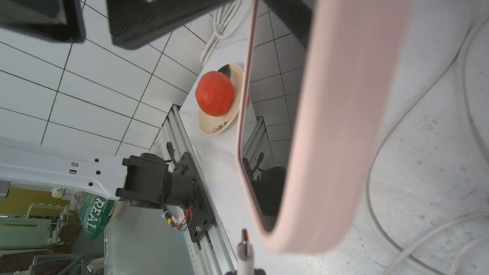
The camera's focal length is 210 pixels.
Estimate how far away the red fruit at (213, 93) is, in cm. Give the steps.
Real size ≈ 7.3 cm
Opposite edges: (197, 87), (232, 100)
Size in the image = sqrt((232 - 197)^2 + (100 - 87)^2) = 37 px
Distance = focal length * real size / size in the image = 210 * 7.3 / 37 = 41.4 cm
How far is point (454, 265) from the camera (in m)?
0.170
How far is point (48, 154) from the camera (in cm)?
27.4
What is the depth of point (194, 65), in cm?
61.8
